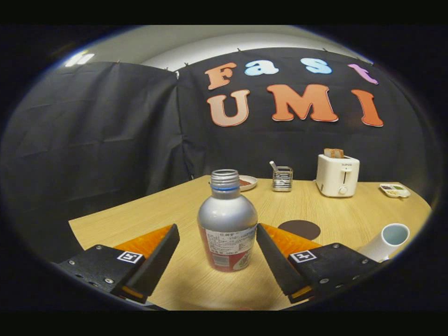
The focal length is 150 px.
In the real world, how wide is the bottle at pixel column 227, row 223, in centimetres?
6.8 cm

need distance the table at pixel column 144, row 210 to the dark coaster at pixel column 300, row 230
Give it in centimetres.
46.8 cm

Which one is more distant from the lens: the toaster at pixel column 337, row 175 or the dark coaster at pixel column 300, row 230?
The toaster

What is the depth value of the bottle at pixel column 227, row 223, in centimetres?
15.1 cm

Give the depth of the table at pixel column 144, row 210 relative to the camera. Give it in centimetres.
47.0 cm

